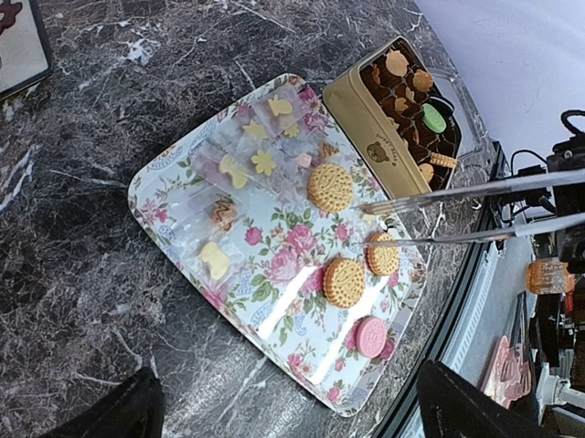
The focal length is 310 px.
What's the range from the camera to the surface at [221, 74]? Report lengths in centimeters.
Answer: Approx. 26 centimetres.
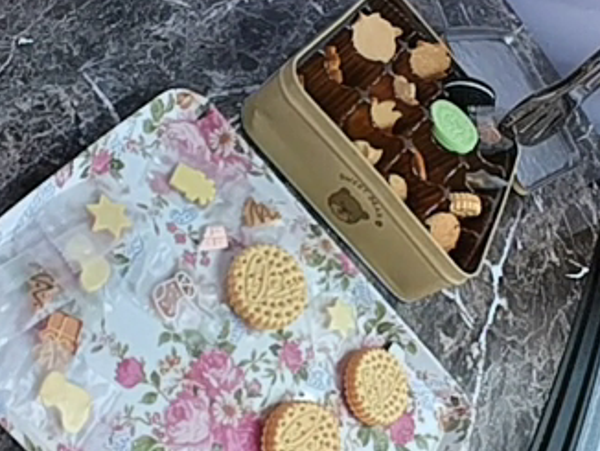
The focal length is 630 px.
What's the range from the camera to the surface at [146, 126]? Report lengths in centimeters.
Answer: Approx. 34 centimetres.
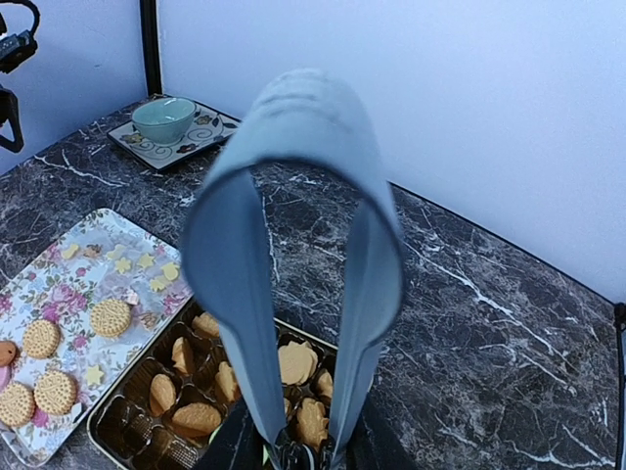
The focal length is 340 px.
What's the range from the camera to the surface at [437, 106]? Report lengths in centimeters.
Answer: Approx. 47 centimetres.
